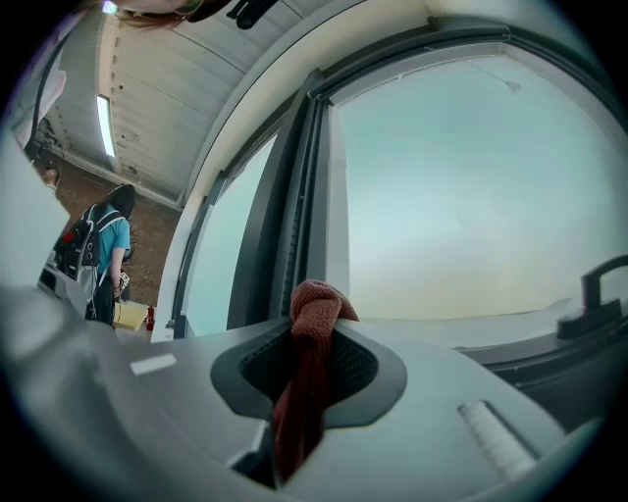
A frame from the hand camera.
the point at x=203, y=151 distance to camera (cm): 146.0
the point at x=433, y=214 depth from viewpoint (cm): 17.6
the point at x=355, y=162/the point at x=282, y=133 farther from lens: point at x=282, y=133
additional distance the point at x=200, y=255 beyond the point at x=373, y=133 (cm): 94.4
3D distance between the point at x=373, y=133 and the point at x=433, y=214 (cm): 25.7
measured depth of the point at x=195, y=244 (cm): 143.7
